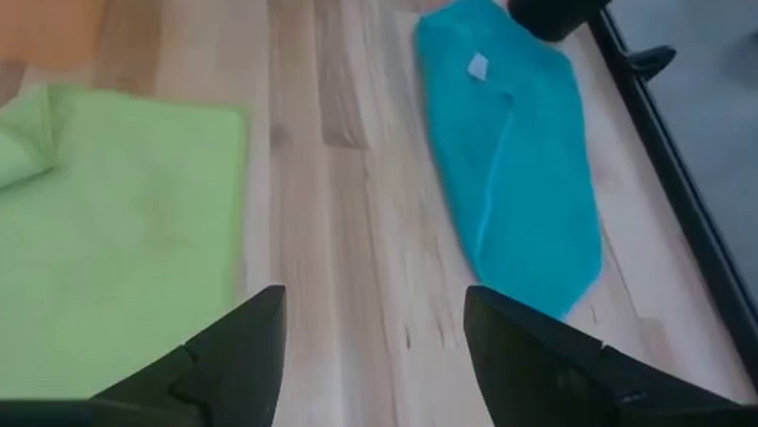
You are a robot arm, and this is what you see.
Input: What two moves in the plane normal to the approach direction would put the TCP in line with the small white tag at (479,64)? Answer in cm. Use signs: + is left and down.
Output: -12.7, -3.6
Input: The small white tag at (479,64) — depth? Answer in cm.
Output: 45.1
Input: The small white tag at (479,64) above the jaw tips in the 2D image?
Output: yes
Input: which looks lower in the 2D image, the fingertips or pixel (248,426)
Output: pixel (248,426)
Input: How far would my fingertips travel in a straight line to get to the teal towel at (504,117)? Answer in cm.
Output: 39.2
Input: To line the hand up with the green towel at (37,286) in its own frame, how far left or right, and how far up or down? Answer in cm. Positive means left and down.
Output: +18.3, +7.7
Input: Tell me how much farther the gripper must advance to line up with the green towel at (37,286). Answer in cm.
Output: 15.0
